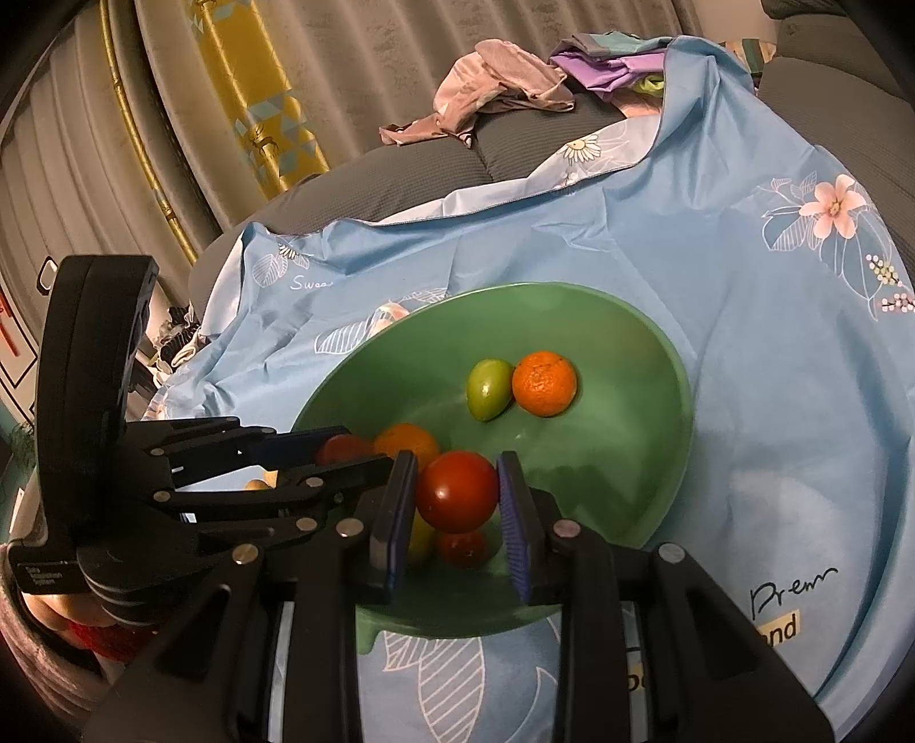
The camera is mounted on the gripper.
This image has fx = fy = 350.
When adding a border on one side to centre the green bowl located at column 611, row 460, which side gets the border, right or left? -> Right.
First claim: the green fruit located at column 490, row 378 is not nearer the camera than the red tomato located at column 458, row 488. Second claim: the red tomato located at column 458, row 488 is not nearer the camera than the green fruit located at column 490, row 378. Which is accurate, the first claim or the second claim? -> The first claim.
Which statement about distance from the camera is true: the red tomato located at column 458, row 488 is nearer or the orange fruit located at column 544, row 380 is nearer? -> The red tomato is nearer.
